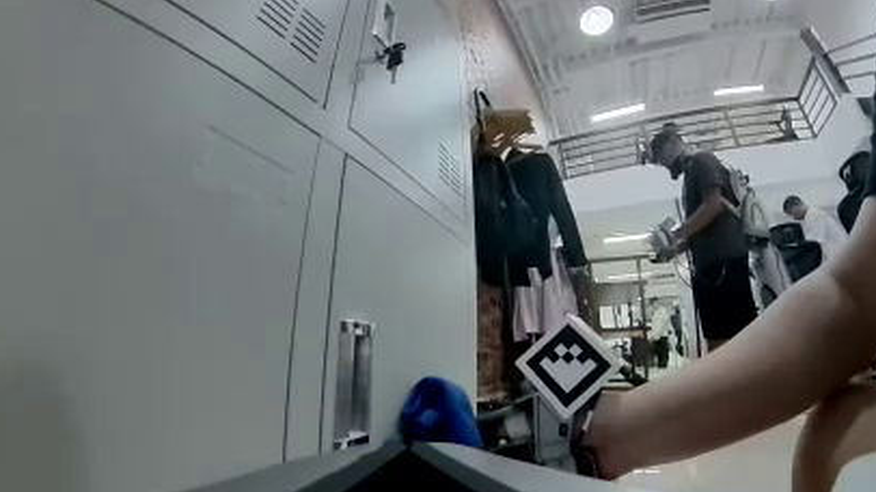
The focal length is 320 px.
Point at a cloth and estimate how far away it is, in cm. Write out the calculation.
Location: (439, 413)
Edge pixels: (402, 408), (474, 413)
Size in pixels = √((474 - 402)² + (413 - 408)²) = 72 px
Actual size ≈ 6.8 cm
Depth = focal length × actual size / size in pixels = 320 × 6.8 / 72 = 30.2 cm
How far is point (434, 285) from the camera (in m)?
0.389
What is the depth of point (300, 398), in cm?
21.5
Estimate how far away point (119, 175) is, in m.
0.131
